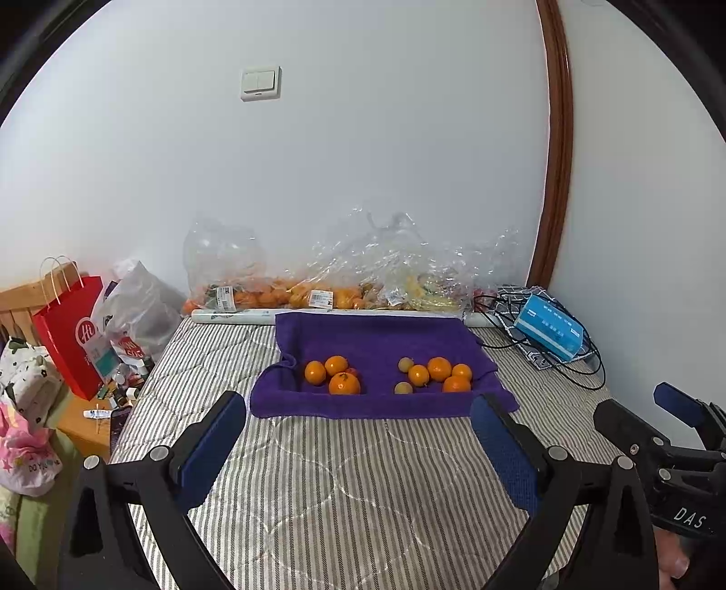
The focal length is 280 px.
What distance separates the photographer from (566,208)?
599mm

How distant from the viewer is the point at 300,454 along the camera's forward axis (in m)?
0.309

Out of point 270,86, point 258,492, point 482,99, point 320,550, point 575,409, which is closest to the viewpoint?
point 320,550

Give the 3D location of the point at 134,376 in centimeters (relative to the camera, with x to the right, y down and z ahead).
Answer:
(-58.6, 16.2, 54.0)

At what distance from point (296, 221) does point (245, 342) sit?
296 mm

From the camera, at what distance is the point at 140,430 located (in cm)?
28.9

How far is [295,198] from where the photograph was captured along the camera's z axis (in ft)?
1.900

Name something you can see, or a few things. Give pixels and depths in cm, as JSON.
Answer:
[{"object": "bedcover", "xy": [345, 490], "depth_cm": 27.0}, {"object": "purple towel", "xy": [372, 336], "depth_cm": 52.5}]

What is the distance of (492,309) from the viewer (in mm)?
581

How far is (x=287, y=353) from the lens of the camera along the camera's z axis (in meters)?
0.416

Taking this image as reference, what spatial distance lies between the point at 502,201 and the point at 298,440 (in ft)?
2.394

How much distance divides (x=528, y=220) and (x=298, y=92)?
2.283ft

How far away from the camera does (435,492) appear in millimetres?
268

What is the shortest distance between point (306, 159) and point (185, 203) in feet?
1.012

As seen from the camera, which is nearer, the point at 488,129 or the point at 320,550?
the point at 320,550

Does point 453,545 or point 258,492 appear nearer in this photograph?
point 453,545

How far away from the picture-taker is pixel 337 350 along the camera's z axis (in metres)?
0.485

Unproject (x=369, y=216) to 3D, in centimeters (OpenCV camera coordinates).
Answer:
(2.1, -20.2, 54.9)
